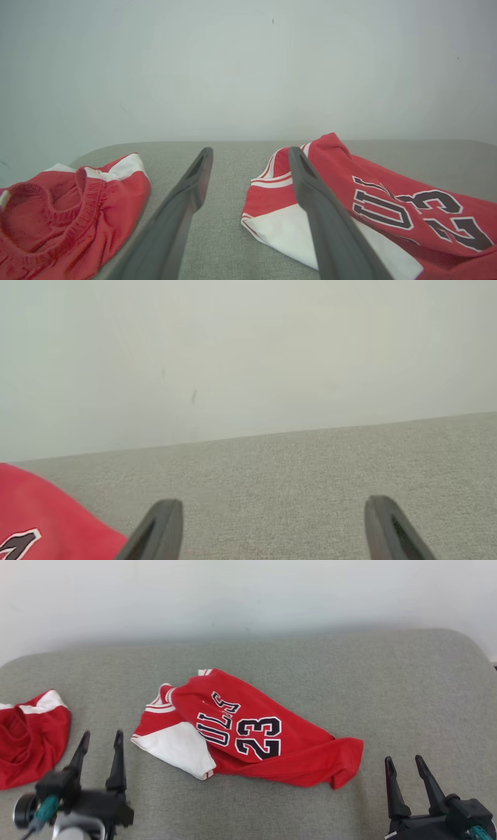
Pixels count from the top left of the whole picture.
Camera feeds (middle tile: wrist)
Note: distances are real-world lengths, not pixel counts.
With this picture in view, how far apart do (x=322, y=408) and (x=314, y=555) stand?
365 mm

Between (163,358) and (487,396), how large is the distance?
1.367 ft

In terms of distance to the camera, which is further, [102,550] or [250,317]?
[250,317]

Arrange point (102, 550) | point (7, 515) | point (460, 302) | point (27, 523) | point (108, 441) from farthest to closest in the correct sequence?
point (108, 441)
point (460, 302)
point (7, 515)
point (27, 523)
point (102, 550)

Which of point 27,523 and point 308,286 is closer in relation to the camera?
point 27,523

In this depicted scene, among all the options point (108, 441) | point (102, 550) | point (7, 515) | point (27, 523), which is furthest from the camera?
point (108, 441)

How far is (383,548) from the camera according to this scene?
0.089 m

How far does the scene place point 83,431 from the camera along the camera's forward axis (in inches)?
25.87

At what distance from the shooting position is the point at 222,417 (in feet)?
2.062

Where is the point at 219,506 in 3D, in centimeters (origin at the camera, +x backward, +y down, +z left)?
(-32.6, 6.2, 2.1)

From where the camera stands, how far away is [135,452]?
1.524 feet

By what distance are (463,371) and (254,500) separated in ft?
1.246

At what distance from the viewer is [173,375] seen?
61.9cm

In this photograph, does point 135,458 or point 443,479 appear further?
point 135,458

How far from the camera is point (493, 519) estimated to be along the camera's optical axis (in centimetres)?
27.0

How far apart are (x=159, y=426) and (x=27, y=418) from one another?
0.181 meters

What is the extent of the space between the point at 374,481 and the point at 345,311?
0.297 meters

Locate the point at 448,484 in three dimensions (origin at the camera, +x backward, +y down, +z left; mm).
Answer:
(-314, 45, -143)

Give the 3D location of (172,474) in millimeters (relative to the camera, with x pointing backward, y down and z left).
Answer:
(-394, 46, 64)

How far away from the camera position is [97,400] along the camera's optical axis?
0.641 meters

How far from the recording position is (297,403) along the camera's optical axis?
611 mm

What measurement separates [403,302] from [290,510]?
35.6cm

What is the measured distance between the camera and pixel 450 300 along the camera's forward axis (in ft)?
1.808
